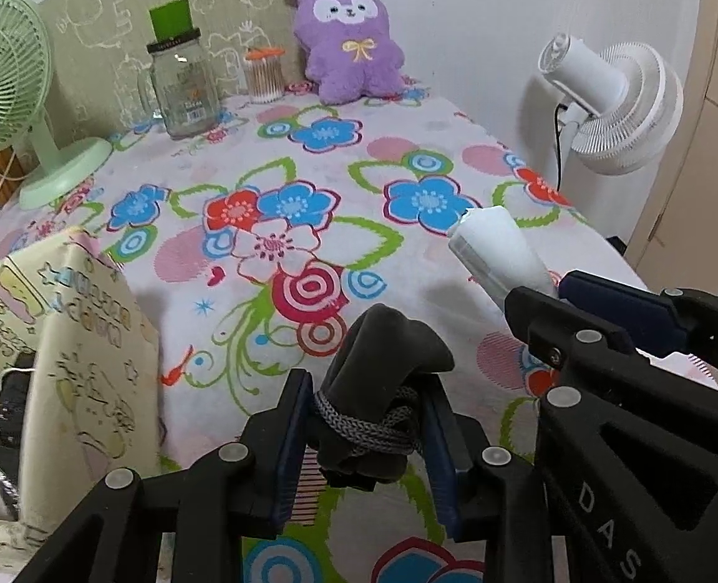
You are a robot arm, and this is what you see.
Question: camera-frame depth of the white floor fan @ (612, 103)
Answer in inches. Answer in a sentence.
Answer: From where the picture was taken, the white floor fan @ (612, 103) is about 20.1 in away.

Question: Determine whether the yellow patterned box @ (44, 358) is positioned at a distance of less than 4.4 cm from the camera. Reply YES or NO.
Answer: NO

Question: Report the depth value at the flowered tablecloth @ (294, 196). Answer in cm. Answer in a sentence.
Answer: The estimated depth of the flowered tablecloth @ (294, 196) from the camera is 32.3 cm.

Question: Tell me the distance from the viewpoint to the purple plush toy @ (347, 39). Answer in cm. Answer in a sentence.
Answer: The purple plush toy @ (347, 39) is at a depth of 42.5 cm.

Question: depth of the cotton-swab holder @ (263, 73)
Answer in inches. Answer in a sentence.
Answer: The distance between the lens and the cotton-swab holder @ (263, 73) is 18.5 in.

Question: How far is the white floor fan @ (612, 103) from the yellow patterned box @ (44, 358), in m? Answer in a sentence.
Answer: The vector from the white floor fan @ (612, 103) to the yellow patterned box @ (44, 358) has a length of 0.783 m.

